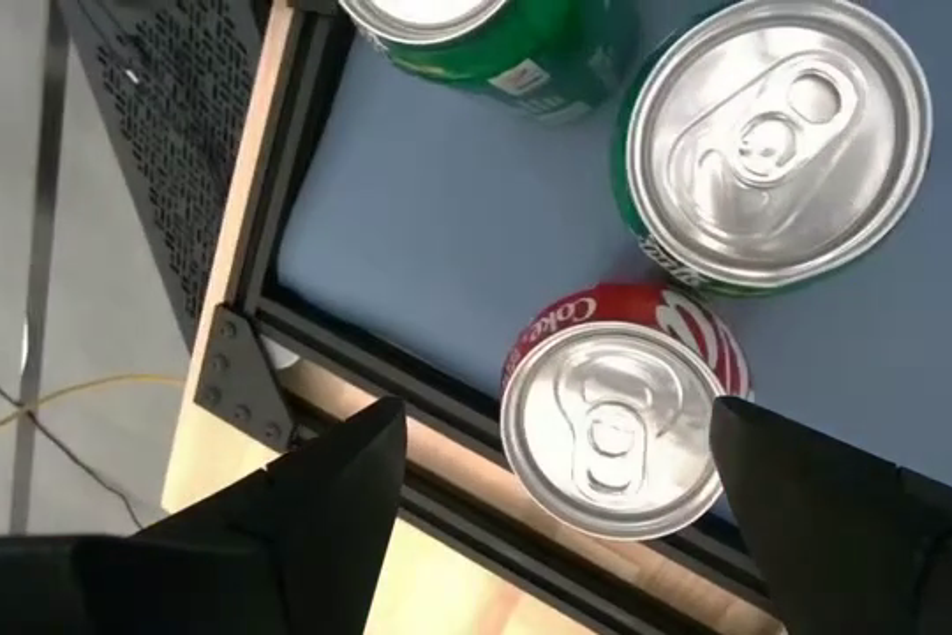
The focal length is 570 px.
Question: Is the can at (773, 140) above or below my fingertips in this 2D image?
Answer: Above

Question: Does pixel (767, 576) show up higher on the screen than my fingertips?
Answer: No

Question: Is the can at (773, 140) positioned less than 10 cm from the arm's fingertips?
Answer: Yes

